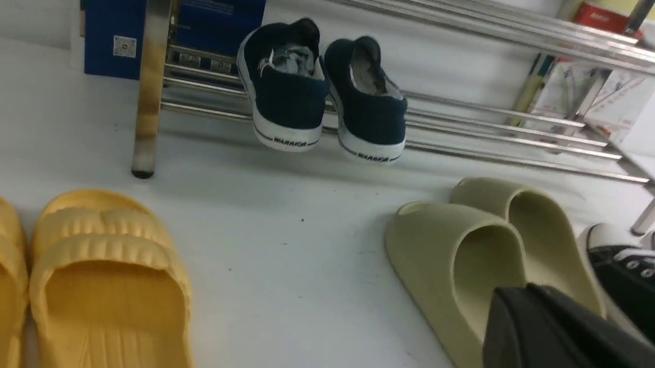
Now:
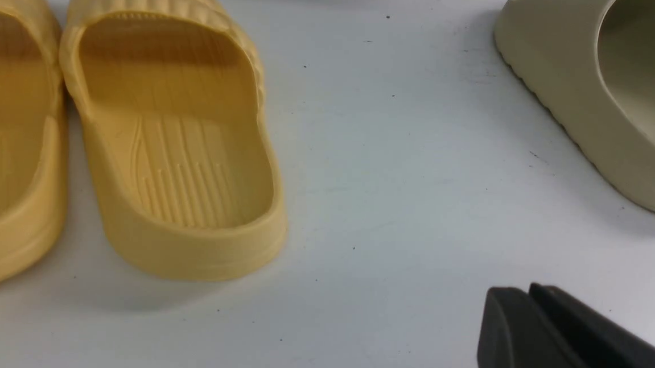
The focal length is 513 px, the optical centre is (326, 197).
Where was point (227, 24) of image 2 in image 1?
[167, 261]
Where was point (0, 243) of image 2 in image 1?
out of view
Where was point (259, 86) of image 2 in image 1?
[189, 303]
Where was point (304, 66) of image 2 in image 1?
[229, 268]
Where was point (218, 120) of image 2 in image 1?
[152, 331]
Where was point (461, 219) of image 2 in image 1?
out of view
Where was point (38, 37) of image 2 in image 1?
[15, 274]
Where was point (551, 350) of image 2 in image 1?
on the gripper
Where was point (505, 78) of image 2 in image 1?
[391, 279]
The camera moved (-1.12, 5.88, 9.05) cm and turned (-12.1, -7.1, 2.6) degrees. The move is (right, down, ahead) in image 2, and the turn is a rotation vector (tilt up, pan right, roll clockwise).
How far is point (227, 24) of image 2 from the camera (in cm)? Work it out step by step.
Match in image 1: (167, 261)
Lens distortion: small
With the camera's turn undone = (167, 261) rotated by (12.1, 7.1, -2.6) degrees = (236, 157)
Parallax in y = 157 - 24 = 133 px
Pixels from centre = 157 - 197 = -40 px
Depth = (focal length × move down - pixels from centre × move ahead) / parallax = (513 × 5.88 - (-40) × 9.05) / 133 = (3016.44 - (-362)) / 133 = 3378.44 / 133 = 25.4 cm
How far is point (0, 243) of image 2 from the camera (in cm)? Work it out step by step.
Match in image 1: out of view, so can't triangulate
Depth by eye ≈ 18.7 cm
